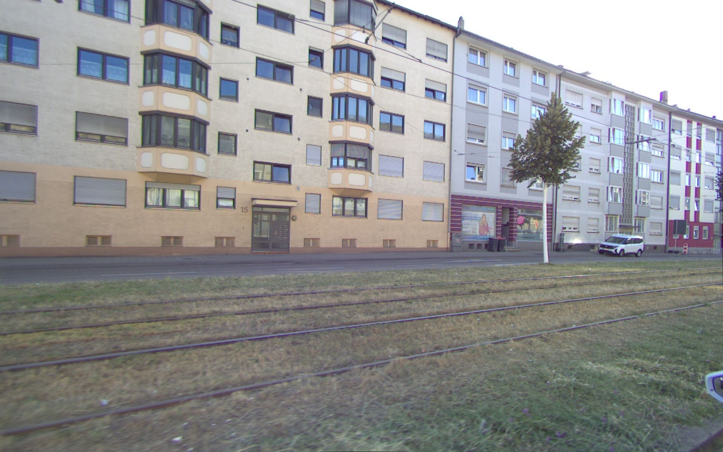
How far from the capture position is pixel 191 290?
24.7 ft

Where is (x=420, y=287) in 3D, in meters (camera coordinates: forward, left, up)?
(9.17, -1.38, -1.41)

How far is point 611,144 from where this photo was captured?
3636 cm

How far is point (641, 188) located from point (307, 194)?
36.9m

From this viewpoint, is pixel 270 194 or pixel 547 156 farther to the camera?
pixel 270 194

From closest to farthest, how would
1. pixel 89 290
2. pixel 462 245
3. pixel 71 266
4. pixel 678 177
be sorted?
1. pixel 89 290
2. pixel 71 266
3. pixel 462 245
4. pixel 678 177

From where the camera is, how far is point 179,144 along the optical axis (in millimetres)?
17767

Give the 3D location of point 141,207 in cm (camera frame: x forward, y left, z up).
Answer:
(1775, 1069, 99)

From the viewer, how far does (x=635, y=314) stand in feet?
21.8

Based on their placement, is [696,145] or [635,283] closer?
[635,283]

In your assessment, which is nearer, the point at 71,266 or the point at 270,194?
the point at 71,266

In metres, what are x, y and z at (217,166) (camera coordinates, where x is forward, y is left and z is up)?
(19.39, 7.65, 3.14)

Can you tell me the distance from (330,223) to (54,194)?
1316 centimetres

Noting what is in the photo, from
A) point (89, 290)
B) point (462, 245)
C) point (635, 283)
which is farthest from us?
point (462, 245)

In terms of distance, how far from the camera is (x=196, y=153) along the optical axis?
18.4 metres

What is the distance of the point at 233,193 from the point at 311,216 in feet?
15.0

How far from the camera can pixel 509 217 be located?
3059 centimetres

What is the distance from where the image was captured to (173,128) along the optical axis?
1781cm

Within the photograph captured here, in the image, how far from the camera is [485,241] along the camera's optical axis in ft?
96.2

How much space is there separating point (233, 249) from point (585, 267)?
16.6 meters

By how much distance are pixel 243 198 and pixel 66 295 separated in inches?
540

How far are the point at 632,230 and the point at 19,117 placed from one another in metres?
49.0

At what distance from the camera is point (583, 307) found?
727cm
